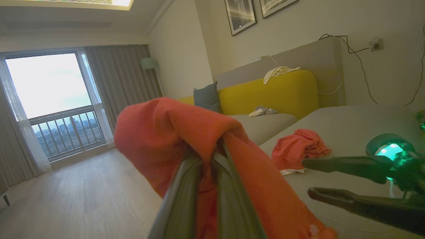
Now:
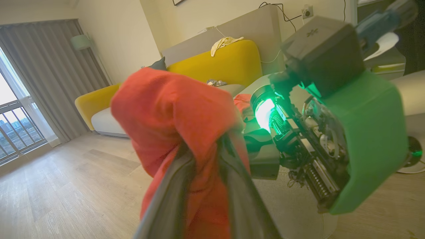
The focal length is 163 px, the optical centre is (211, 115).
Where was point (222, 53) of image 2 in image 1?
[275, 82]
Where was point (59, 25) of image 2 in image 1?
[134, 48]
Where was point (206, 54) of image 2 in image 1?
[258, 82]
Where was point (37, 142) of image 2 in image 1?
[98, 142]
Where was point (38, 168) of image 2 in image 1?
[95, 165]
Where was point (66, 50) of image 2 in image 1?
[136, 69]
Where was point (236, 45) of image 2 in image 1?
[291, 75]
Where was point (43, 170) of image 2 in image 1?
[99, 168]
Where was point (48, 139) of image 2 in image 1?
[107, 141]
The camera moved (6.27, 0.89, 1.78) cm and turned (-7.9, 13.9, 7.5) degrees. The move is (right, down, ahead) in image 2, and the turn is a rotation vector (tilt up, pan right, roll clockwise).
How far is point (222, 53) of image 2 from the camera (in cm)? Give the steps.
Match in image 1: (275, 82)
Lens distortion: small
With the camera's turn undone = (275, 82) rotated by (7.9, -13.9, -7.5) degrees = (228, 55)
Parallax in x = 228 - 222 = 6 px, too small to triangulate
Depth ≈ 145.5 cm
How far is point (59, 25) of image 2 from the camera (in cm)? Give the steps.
Match in image 1: (134, 48)
Lens distortion: too large to triangulate
Depth ≈ 281.7 cm
